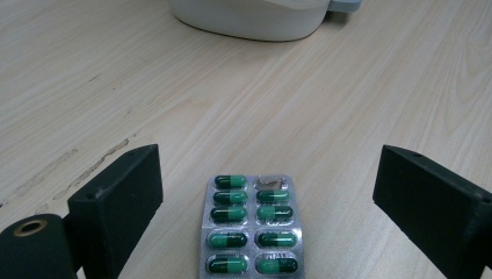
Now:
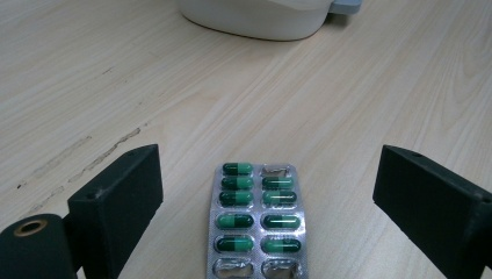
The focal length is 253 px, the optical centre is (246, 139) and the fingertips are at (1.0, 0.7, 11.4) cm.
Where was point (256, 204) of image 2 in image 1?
[250, 220]
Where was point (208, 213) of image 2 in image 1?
[200, 230]
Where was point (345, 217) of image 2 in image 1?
[345, 231]
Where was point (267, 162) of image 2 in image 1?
[262, 172]
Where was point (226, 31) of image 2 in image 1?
[219, 33]
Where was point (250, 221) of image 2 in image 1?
[243, 240]
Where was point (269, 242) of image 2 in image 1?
[264, 262]
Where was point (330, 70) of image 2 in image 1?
[328, 71]
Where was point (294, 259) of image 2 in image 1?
out of view
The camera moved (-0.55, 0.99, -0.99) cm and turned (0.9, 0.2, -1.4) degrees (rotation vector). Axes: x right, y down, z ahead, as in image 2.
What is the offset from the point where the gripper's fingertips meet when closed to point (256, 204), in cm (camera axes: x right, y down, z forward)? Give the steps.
Same point in image 1: (250, 220)
Lens distortion: small
With the camera's turn undone = (250, 220) rotated by (-0.9, -0.2, 1.4) degrees = (247, 224)
Disparity in y = 224 − 204 = 20 px
Pixels from centre = 224 − 139 = 85 px
Depth = (focal length × move down − pixels from centre × move ahead) / disparity = (253 × 0.99 − 85 × (-0.99)) / 20 = (250.47 − (-84.15)) / 20 = 334.62 / 20 = 16.7 cm
Right of the camera = (x − centre x) × depth / focal length = (256 − 246) × 16.7 / 253 = 0.7 cm
Down from the camera = (y − centre y) × depth / focal length = (204 − 139) × 16.7 / 253 = 4.3 cm
Offset = (right, down, depth) − fingertips = (0.7, 4.3, 16.7) − (1.0, 0.7, 11.4) = (-0.3, 3.6, 5.3) cm
Would the fingertips close on that exact spot? no
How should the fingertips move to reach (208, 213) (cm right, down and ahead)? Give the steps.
Same point in image 1: (200, 230)
Lens distortion: small
With the camera's turn undone = (200, 230) rotated by (-0.9, -0.2, 1.4) degrees = (197, 233)
Disparity in y = 233 − 213 = 20 px
Pixels from centre = 233 − 139 = 94 px
Depth = (focal length × move down − pixels from centre × move ahead) / disparity = (253 × 0.99 − 94 × (-0.99)) / 20 = (250.47 − (-93.06)) / 20 = 343.53 / 20 = 17.2 cm
Right of the camera = (x − centre x) × depth / focal length = (208 − 246) × 17.2 / 253 = -2.6 cm
Down from the camera = (y − centre y) × depth / focal length = (213 − 139) × 17.2 / 253 = 5.0 cm
Offset = (right, down, depth) − fingertips = (-2.6, 5.0, 17.2) − (1.0, 0.7, 11.4) = (-3.6, 4.3, 5.8) cm
Would the fingertips close on that exact spot? no
